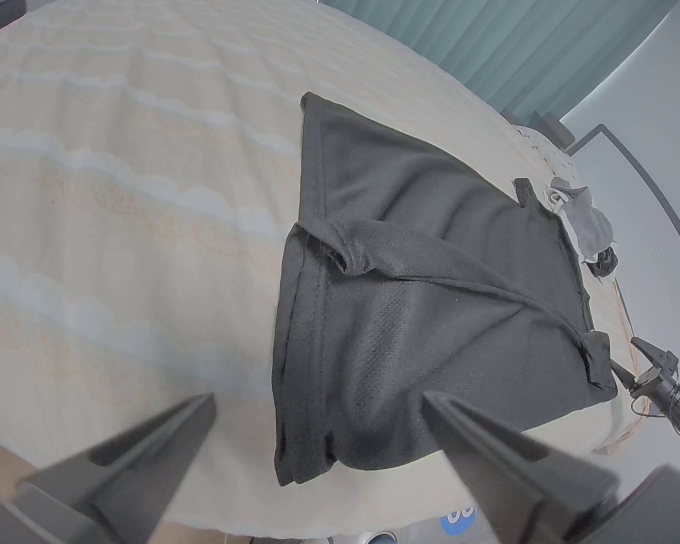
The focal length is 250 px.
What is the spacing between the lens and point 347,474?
0.101m

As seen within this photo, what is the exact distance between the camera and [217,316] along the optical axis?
10.0 centimetres

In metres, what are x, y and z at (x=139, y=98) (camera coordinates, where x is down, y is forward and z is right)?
(-0.129, 0.125, -0.143)

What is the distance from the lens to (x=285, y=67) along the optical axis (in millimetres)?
233

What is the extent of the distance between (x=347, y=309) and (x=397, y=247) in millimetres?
50

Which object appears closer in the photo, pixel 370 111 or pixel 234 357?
pixel 234 357

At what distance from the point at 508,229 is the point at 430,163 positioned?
0.450ft

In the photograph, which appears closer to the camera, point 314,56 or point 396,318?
point 396,318

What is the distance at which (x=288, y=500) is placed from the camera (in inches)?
3.30

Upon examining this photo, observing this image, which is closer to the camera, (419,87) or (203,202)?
(203,202)

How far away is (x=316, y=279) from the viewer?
4.90 inches

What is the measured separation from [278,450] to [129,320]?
0.271 feet

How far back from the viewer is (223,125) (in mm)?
151

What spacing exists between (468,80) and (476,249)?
167.6cm

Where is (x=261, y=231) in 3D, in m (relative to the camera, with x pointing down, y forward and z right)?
(-0.022, 0.129, -0.042)

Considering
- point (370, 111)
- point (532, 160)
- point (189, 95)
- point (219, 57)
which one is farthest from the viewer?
point (532, 160)

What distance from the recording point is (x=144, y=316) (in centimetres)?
8.4

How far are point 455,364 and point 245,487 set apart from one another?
13.6 centimetres

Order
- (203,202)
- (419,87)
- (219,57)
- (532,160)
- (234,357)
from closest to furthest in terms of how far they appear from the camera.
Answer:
(234,357) < (203,202) < (219,57) < (419,87) < (532,160)

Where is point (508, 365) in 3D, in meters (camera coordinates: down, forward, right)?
(0.075, 0.179, 0.140)

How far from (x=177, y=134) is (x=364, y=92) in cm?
25.9

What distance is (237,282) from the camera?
111 mm

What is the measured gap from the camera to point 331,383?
0.110 meters
